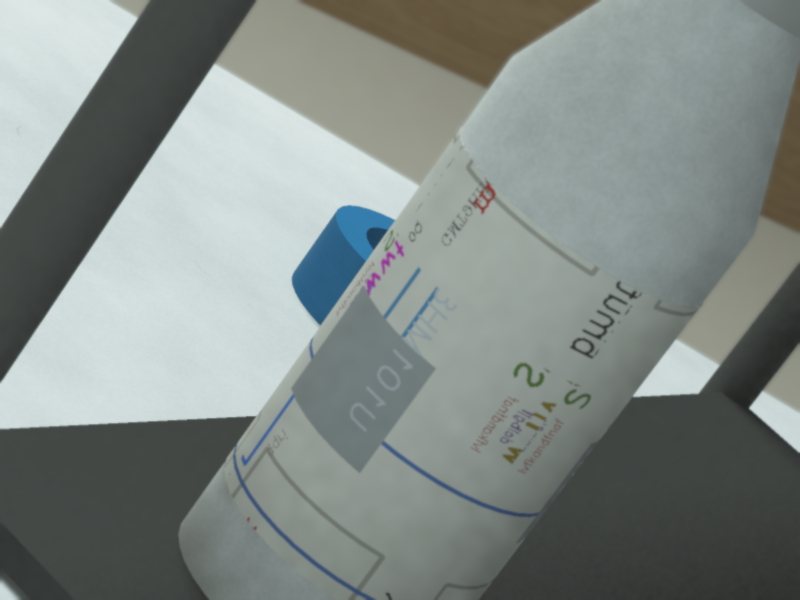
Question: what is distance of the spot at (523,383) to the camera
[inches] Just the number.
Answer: 17.4

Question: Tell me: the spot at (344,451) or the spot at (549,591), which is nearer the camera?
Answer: spot at (344,451)

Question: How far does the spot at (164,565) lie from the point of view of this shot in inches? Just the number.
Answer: 18.3

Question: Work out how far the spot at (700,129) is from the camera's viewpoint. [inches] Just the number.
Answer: 17.0

